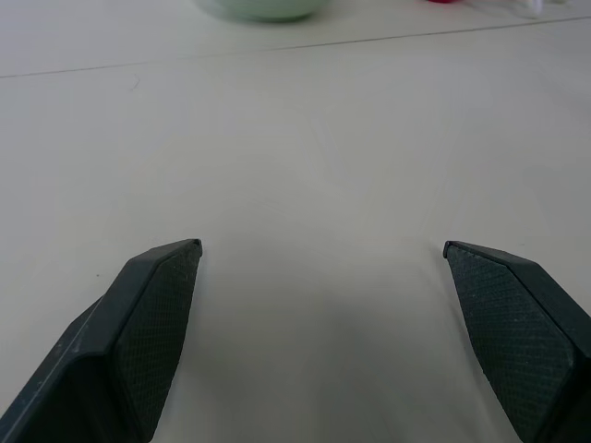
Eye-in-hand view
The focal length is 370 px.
Question: Find which of the spot at pixel [287, 238] and the spot at pixel [68, 332] lies farther from the camera.
1: the spot at pixel [287, 238]
2: the spot at pixel [68, 332]
Answer: 1

Question: For the spot at pixel [342, 242] and the spot at pixel [543, 336], which is farther from the camera?
1: the spot at pixel [342, 242]
2: the spot at pixel [543, 336]
Answer: 1

Question: Where along the depth axis is the spot at pixel [496, 383], counting from the camera?
1: 32.0 centimetres
2: 7.5 centimetres
3: 66.2 centimetres
4: 15.5 centimetres
Answer: 2

Question: Let me check the distance from the spot at pixel [543, 336] to the spot at pixel [68, 332].
1: 4.8 centimetres
2: 13.8 centimetres
3: 8.1 centimetres
4: 23.3 centimetres
Answer: 3

Question: Camera distance of the spot at pixel [515, 301]?
1: 3.7 centimetres
2: 7.1 centimetres
Answer: 2

Question: From the spot at pixel [515, 301], how far is the spot at pixel [496, 383]?
Answer: 1.8 centimetres

